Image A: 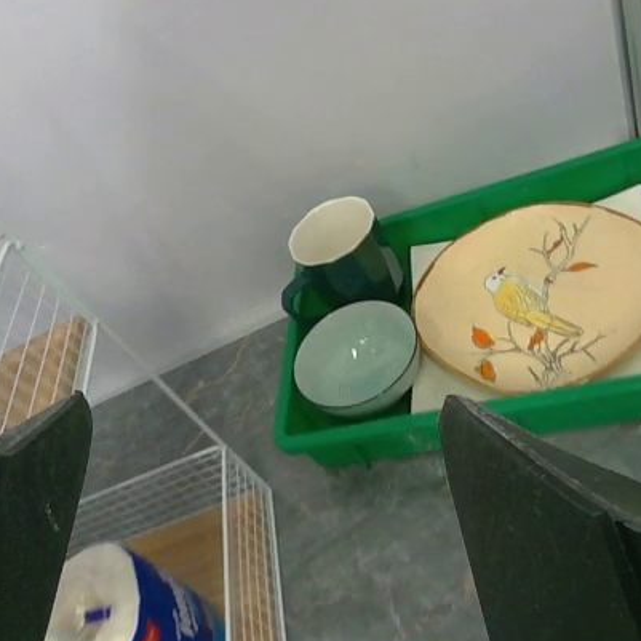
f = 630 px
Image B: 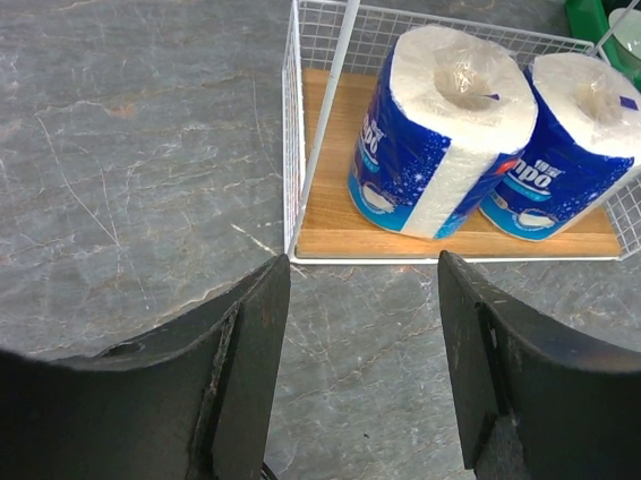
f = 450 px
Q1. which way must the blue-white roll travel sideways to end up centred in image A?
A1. right

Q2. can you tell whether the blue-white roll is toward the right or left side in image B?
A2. right

